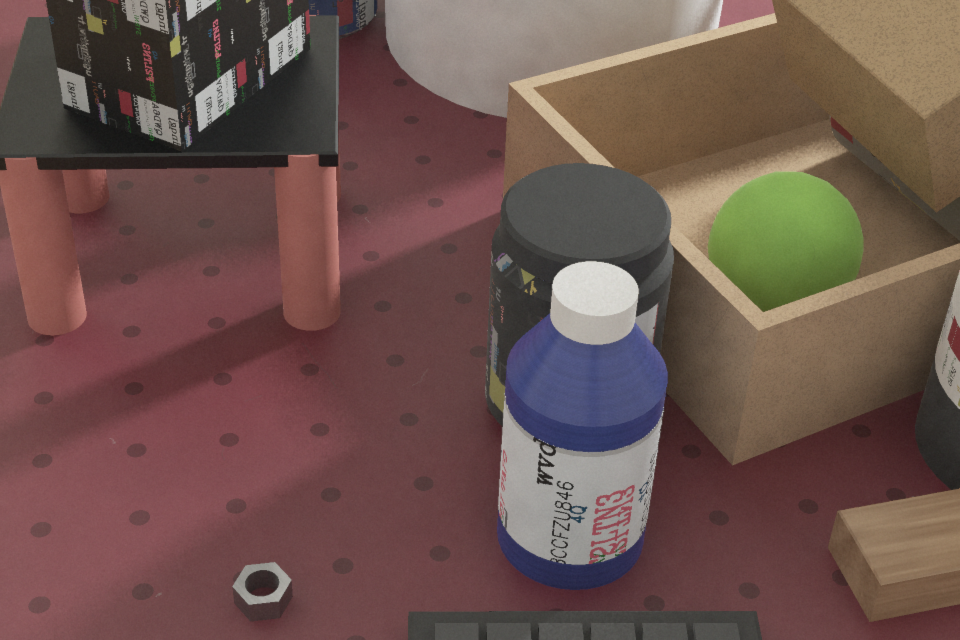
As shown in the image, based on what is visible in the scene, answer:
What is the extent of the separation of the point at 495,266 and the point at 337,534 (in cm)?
12.4

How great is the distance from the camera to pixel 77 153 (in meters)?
0.651

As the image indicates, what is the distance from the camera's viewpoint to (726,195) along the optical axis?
0.804m

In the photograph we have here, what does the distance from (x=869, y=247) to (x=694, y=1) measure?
0.169 meters

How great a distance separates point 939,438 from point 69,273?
381mm

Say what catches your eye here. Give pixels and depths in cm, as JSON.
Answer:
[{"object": "nut", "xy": [260, 580], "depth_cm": 60.0}]

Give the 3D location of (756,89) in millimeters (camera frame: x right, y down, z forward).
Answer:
(144, -120, 819)

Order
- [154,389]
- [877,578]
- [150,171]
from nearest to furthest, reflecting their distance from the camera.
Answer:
[877,578], [154,389], [150,171]

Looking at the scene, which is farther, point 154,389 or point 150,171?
point 150,171

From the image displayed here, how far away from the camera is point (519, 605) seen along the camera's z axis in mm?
600

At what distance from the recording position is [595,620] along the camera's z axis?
578 mm

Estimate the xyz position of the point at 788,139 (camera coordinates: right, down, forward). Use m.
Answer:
(0.166, -0.097, 0.845)

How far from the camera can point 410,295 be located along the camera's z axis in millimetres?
739

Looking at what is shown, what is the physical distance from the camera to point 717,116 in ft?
2.679

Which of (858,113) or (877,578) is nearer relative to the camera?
(877,578)

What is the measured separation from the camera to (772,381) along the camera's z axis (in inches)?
25.11

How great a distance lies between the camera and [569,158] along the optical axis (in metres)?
0.711

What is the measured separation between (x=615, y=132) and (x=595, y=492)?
0.268 m
